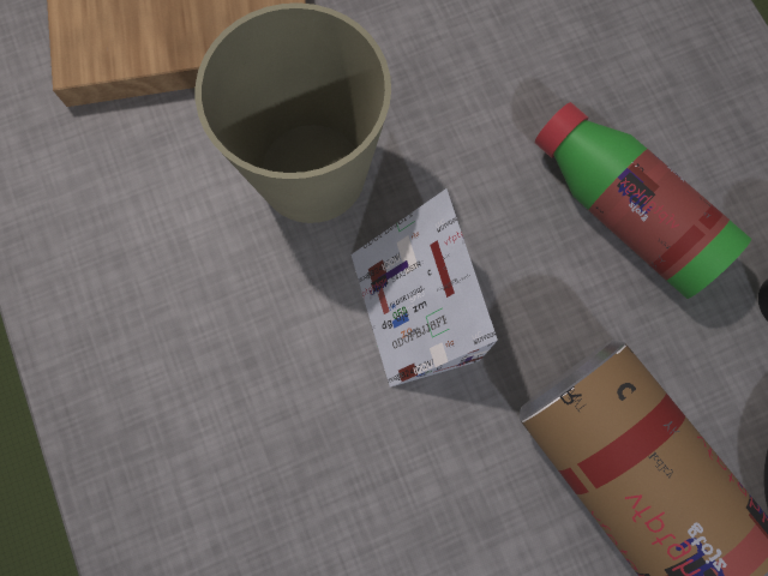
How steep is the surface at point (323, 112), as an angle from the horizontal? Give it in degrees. 82
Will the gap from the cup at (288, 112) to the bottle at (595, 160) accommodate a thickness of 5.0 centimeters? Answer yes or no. Yes
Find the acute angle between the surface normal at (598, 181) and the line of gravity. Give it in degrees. 48
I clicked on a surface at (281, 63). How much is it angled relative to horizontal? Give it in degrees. 82
